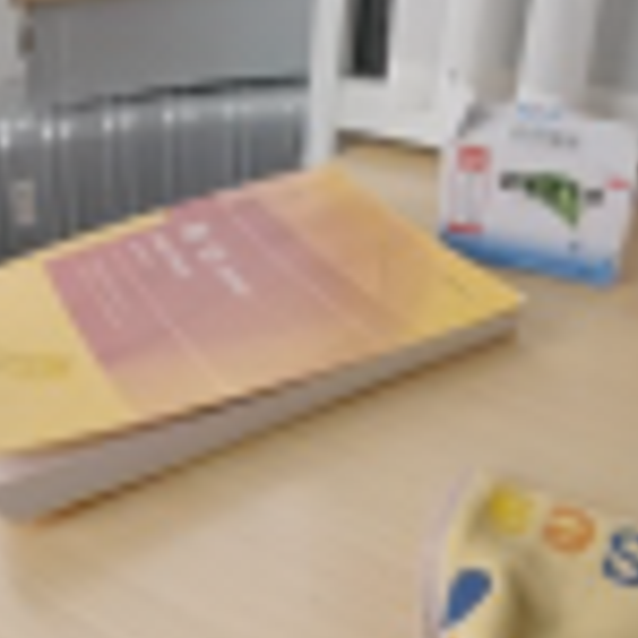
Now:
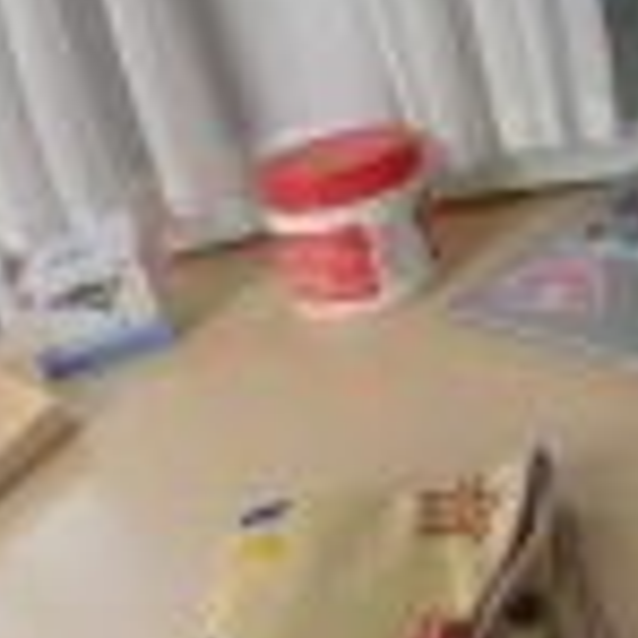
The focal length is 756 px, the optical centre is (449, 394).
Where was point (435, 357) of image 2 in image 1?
out of view
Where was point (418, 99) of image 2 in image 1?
out of view
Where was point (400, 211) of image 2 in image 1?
out of view
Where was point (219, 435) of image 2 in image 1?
out of view
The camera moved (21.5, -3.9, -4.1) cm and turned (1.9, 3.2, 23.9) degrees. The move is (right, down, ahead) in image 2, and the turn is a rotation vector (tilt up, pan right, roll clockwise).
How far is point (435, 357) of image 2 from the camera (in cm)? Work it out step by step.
In image 1: out of view, so can't triangulate
Estimated depth ≈ 37.9 cm
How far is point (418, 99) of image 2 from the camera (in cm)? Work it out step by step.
In image 1: out of view, so can't triangulate
Estimated depth ≈ 43.8 cm
